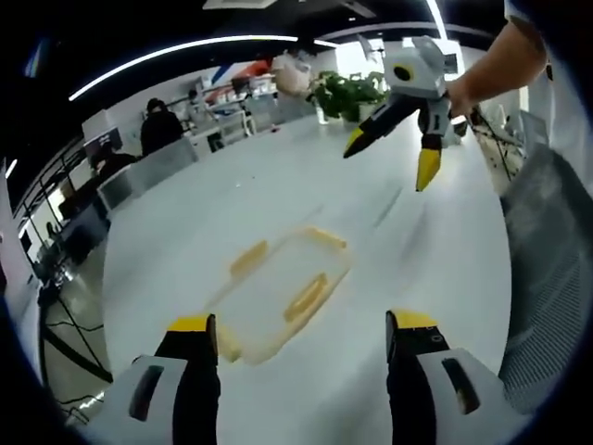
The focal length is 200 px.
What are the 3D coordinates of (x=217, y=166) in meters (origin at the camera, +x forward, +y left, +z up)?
(0.694, 0.327, 0.220)

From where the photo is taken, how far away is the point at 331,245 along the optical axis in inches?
10.30

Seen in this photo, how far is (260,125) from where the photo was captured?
2.05 meters

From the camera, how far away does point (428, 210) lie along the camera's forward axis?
281 millimetres

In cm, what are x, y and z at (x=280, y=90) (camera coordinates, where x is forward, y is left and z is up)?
(135.3, 17.4, 109.6)

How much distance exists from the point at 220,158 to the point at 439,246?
2.859 ft

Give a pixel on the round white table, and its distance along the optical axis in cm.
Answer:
[184,222], 38.9 cm

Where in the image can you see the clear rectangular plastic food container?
[278,295]

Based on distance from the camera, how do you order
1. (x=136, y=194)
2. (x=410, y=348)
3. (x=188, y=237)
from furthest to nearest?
(x=136, y=194) → (x=188, y=237) → (x=410, y=348)

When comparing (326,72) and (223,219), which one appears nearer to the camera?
(223,219)

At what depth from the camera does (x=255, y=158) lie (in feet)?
2.18

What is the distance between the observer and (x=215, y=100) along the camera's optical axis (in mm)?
3725

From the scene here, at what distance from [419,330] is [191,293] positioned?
0.27 meters

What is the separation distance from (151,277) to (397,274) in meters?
0.39

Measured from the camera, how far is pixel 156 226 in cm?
40.8

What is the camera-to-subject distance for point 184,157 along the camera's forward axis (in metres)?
0.97

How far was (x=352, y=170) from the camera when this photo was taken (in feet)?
1.45

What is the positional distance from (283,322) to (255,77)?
4.76m

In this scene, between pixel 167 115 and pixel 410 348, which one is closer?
pixel 410 348
